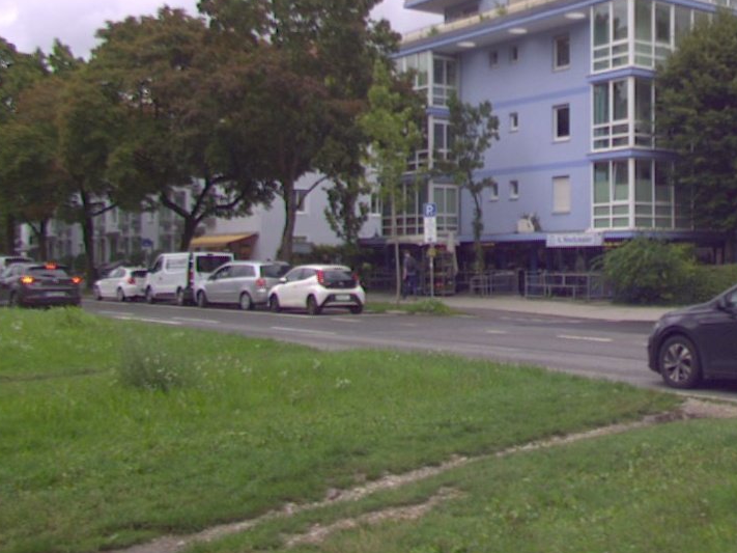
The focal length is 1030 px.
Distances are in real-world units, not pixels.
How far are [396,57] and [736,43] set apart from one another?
61.4 ft

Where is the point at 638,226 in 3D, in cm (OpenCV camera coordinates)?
(926, -164, 3471)

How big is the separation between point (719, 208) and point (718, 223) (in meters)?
0.59

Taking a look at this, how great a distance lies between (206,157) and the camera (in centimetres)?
4089

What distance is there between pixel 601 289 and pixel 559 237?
9.06 feet

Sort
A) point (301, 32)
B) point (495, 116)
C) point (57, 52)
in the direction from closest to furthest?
point (301, 32) < point (495, 116) < point (57, 52)

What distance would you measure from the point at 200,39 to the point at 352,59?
6.00m

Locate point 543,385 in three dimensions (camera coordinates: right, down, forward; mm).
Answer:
(1806, 1104, 10608)

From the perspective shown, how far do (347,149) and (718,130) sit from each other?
1473 cm

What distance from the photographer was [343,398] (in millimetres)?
10012

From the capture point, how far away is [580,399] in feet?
31.0

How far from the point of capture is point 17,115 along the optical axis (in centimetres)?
6599

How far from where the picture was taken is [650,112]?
115 feet

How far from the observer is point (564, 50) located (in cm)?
4205

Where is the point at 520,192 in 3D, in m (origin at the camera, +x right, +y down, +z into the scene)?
(6.24, -3.32, 42.11)

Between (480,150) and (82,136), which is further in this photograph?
(82,136)

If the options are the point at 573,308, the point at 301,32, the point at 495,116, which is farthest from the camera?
the point at 495,116

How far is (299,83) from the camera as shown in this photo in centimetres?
3778

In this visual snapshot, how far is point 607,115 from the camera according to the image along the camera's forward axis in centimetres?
3522

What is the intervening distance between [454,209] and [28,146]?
2183 centimetres

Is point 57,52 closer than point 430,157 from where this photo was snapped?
No

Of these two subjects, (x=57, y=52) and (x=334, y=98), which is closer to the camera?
(x=334, y=98)

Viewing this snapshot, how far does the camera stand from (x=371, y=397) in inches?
390
